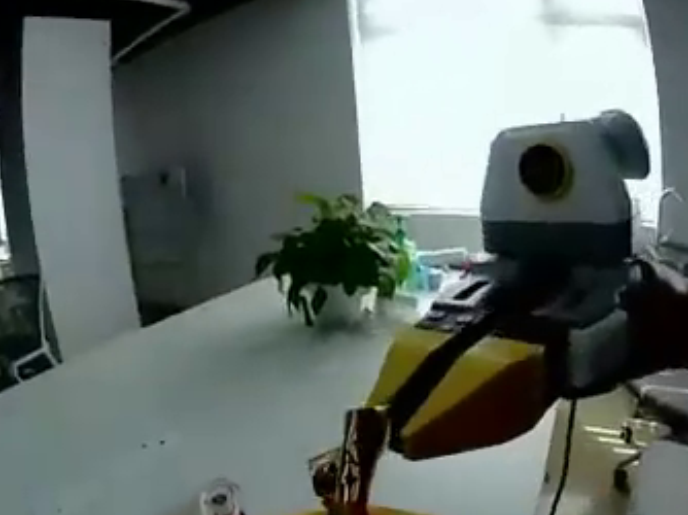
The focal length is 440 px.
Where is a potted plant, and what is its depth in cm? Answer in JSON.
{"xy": [351, 254], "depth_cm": 107.4}
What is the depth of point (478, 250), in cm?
241.2
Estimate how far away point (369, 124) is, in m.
2.54
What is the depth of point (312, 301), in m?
1.12
